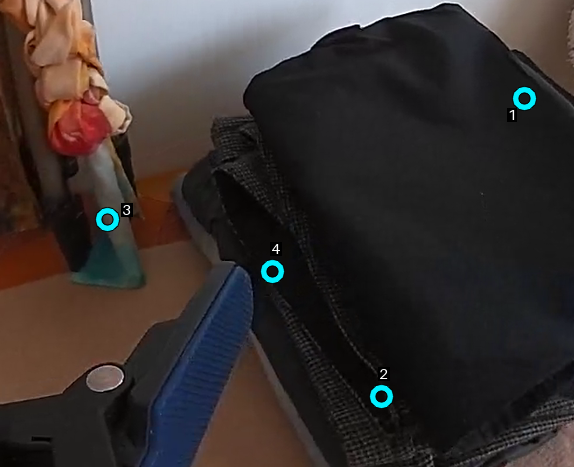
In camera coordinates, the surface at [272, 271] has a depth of 282 millimeters.
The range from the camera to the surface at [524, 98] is 284 millimeters.
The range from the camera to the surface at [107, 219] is 327 millimeters.
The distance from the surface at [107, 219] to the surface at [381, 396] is 197 millimeters.
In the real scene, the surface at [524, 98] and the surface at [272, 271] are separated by 174 millimeters, point to point.
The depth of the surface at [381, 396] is 226 millimeters.
